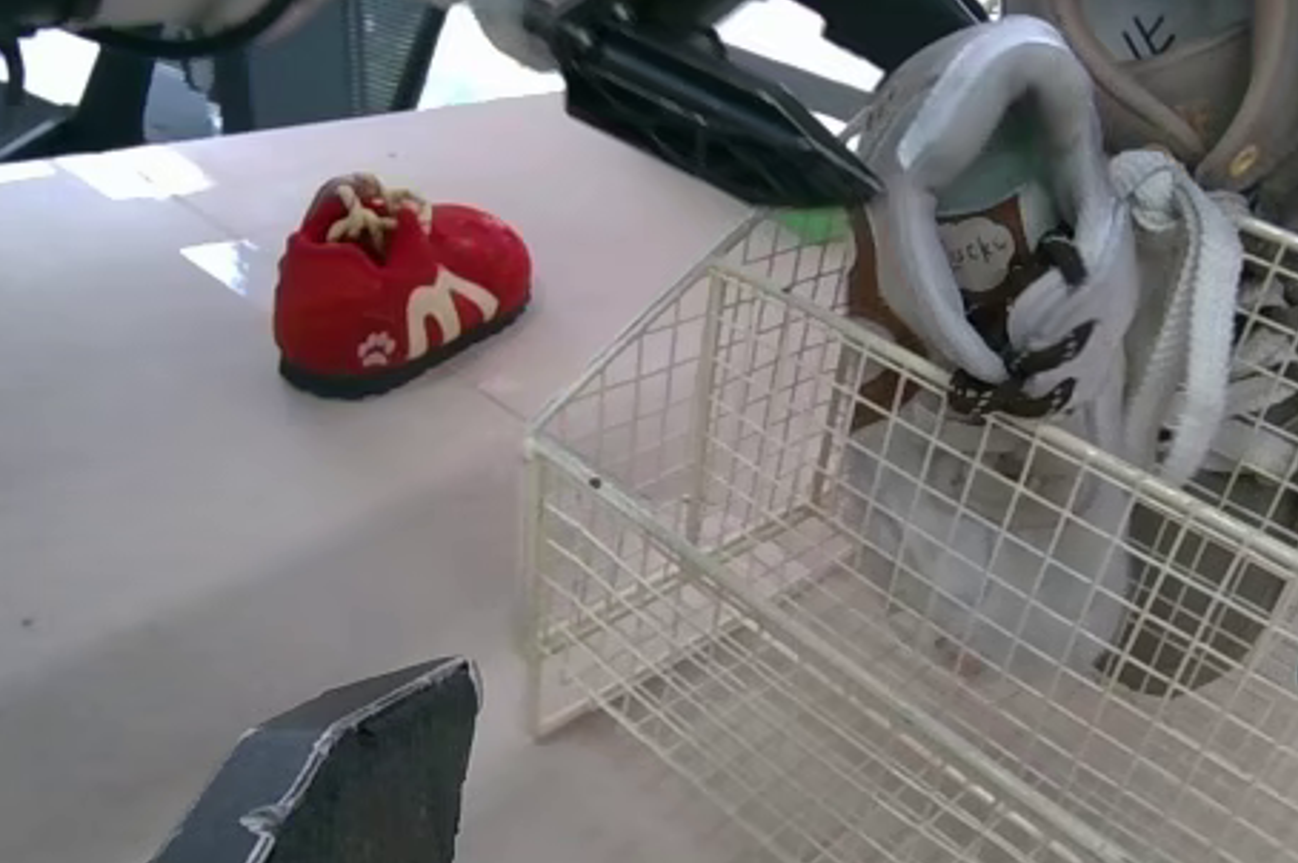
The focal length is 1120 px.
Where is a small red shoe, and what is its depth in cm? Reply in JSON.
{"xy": [393, 284], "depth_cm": 45.2}
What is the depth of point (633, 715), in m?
0.348
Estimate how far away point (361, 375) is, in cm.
46.0
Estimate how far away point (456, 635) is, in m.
0.363
